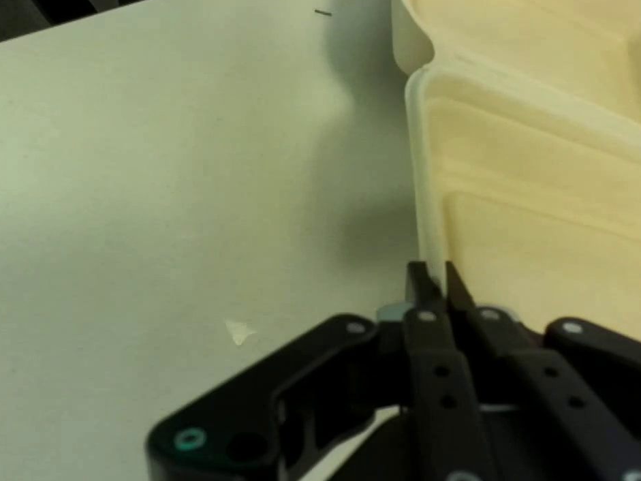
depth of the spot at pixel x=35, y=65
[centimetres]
roughly 21.5 cm
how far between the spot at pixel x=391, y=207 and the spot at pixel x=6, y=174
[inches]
roughly 6.7 in
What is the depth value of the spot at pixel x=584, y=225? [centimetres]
roughly 21.9 cm
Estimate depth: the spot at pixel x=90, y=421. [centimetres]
roughly 19.4 cm
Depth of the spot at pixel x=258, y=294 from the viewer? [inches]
roughly 8.9 in
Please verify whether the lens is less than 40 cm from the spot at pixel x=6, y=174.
yes
